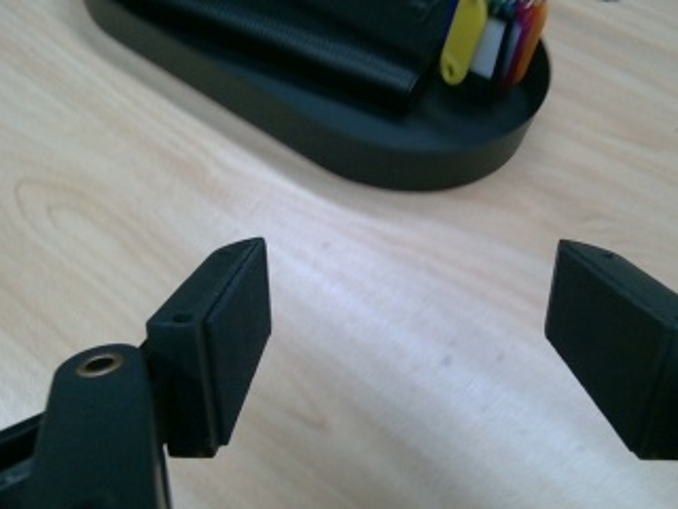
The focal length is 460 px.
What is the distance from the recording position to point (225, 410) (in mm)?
77

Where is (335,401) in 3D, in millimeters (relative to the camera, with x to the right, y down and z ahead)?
(-1, 54, 170)

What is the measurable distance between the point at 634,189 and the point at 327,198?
162mm

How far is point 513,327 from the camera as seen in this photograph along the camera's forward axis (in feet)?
0.62

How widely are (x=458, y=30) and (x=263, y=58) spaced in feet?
0.34

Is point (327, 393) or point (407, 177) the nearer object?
point (327, 393)

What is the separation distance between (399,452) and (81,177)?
7.16 inches

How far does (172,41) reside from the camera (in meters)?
0.23

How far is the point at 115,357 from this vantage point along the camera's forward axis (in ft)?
0.23

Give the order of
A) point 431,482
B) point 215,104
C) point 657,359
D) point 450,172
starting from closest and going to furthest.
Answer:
point 657,359
point 431,482
point 450,172
point 215,104

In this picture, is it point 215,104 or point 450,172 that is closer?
point 450,172

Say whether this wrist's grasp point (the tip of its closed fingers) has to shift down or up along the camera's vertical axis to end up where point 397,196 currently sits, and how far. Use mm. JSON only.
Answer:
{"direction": "up", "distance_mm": 34}

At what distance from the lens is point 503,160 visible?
0.743 feet

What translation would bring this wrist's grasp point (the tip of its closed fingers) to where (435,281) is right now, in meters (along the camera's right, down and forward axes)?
(0.025, 0.005, 0.086)

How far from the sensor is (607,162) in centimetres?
24.1

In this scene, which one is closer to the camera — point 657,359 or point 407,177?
point 657,359

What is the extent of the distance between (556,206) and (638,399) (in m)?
0.17

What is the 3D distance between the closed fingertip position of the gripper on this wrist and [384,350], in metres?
0.08

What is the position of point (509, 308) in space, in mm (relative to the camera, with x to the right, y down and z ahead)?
(73, 23, 192)

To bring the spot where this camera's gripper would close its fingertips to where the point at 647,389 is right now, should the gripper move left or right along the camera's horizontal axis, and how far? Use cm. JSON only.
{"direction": "right", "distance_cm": 3.3}

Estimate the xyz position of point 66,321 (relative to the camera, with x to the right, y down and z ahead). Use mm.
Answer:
(-103, 25, 181)

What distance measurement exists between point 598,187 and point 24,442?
251 millimetres

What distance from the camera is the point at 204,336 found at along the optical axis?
0.07m

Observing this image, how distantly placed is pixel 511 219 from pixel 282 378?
0.424 feet

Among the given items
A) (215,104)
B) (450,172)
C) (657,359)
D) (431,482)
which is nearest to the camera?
(657,359)

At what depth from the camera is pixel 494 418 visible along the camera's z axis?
0.552 ft

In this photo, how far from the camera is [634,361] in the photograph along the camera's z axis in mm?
73
